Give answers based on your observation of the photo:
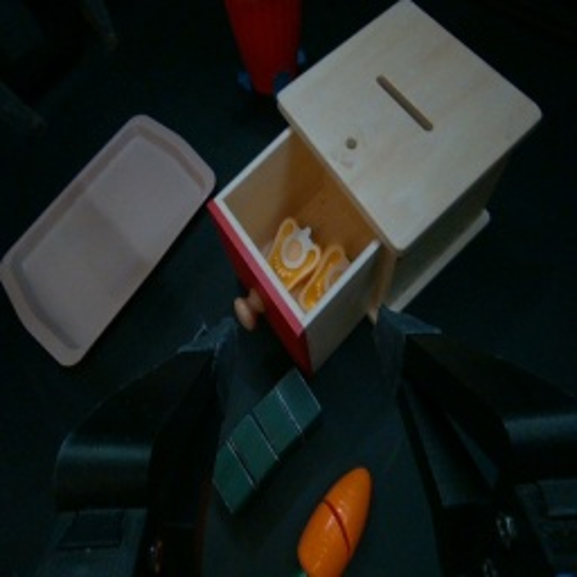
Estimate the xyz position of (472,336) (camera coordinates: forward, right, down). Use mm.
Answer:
(321, 166, 34)

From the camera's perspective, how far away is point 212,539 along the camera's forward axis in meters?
0.290

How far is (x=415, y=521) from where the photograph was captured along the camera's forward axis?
0.279 metres

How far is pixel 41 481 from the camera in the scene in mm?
319

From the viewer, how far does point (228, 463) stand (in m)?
0.274

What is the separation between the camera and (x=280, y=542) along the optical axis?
28.5cm

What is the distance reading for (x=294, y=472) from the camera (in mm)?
303

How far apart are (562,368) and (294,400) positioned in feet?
0.769

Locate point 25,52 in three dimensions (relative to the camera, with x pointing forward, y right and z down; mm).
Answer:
(491, -371, -246)

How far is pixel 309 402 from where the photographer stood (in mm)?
287

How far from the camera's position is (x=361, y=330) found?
13.36 inches

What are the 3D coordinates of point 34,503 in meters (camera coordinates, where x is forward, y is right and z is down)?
(0.313, -0.228, 0.145)

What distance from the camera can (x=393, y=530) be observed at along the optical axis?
279 mm
